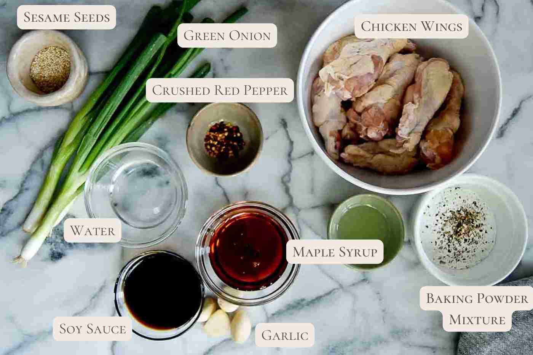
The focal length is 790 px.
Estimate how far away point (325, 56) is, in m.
0.778
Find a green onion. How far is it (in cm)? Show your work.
Pixel: (86, 149)
Edges: (23, 261), (158, 34)
Size in the image = sqrt((158 - 23)^2 + (261 - 34)^2) = 264 px
Real size ≈ 26.4 cm
Depth = focal length * real size / size in the image = 790 * 26.4 / 264 = 79.0 cm
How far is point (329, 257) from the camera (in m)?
0.805
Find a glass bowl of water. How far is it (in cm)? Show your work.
Pixel: (137, 193)
Edges: (102, 154), (173, 231)
Size in the image = sqrt((173 - 102)^2 + (231 - 154)^2) = 105 px
Real size ≈ 10.9 cm
Depth = focal length * real size / size in the image = 790 * 10.9 / 105 = 82.0 cm
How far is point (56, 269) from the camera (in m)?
0.827
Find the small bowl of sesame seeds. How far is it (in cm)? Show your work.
Pixel: (47, 68)
Edges: (11, 49), (83, 87)
Size in the image = sqrt((83 - 11)^2 + (87 - 49)^2) = 81 px
Real size ≈ 8.3 cm
Depth = focal length * real size / size in the image = 790 * 8.3 / 81 = 81.0 cm
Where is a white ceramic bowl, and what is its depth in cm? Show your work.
Pixel: (503, 227)
Edges: (434, 275), (518, 199)
Size in the image = sqrt((518 - 434)^2 + (275 - 199)^2) = 113 px
Real size ≈ 11.6 cm
Depth = focal length * real size / size in the image = 790 * 11.6 / 113 = 81.1 cm
